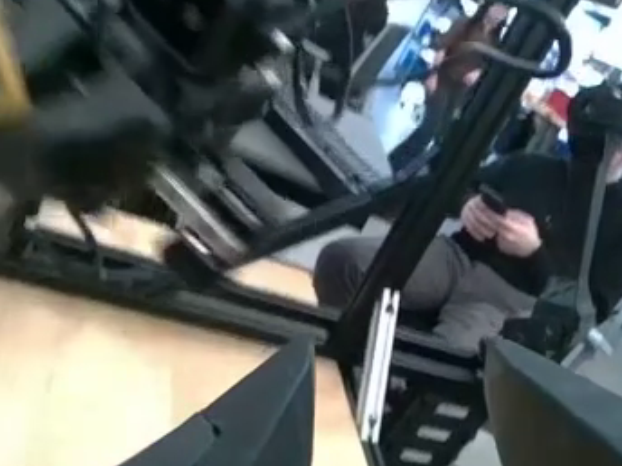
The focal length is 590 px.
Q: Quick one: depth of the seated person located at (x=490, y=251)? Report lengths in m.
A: 1.532 meters
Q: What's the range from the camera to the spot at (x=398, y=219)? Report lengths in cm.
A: 58.4 centimeters
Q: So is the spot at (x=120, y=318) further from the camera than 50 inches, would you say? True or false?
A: false
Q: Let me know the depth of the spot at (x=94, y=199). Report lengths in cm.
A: 23.4 centimeters
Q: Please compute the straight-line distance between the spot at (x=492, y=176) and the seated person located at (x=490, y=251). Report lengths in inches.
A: 10.0 inches
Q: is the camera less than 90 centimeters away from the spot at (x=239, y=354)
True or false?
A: true
